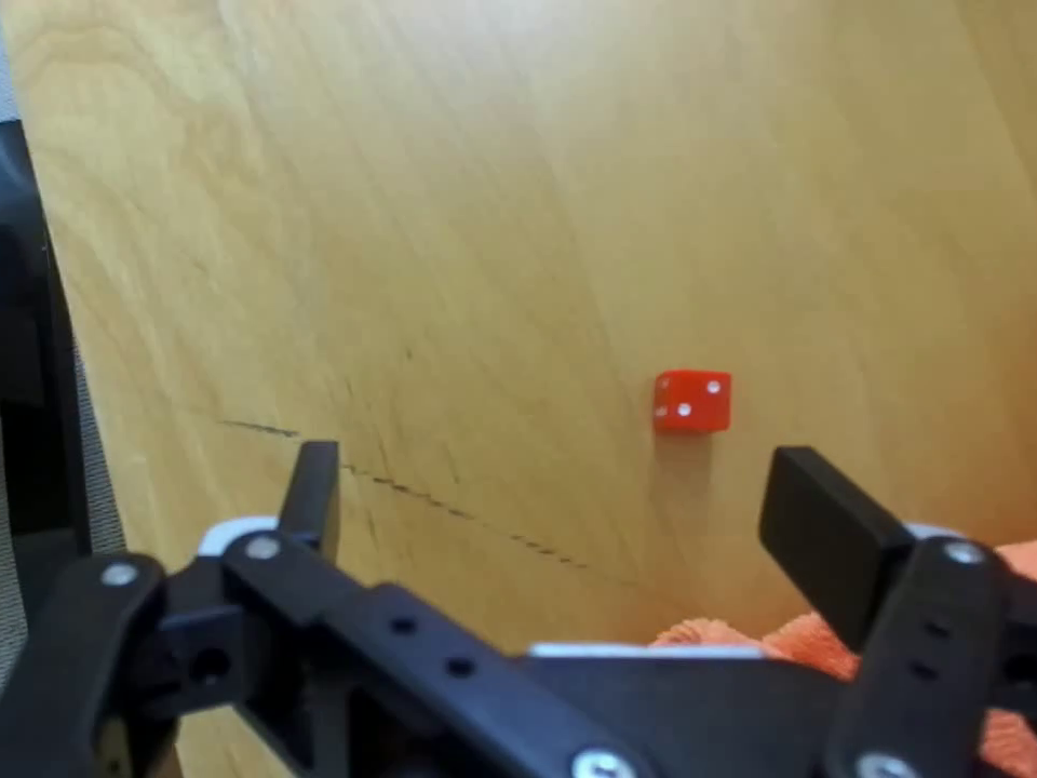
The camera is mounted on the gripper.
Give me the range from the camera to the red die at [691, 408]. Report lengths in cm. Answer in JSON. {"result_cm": 20}
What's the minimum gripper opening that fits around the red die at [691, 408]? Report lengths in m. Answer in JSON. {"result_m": 0.02}
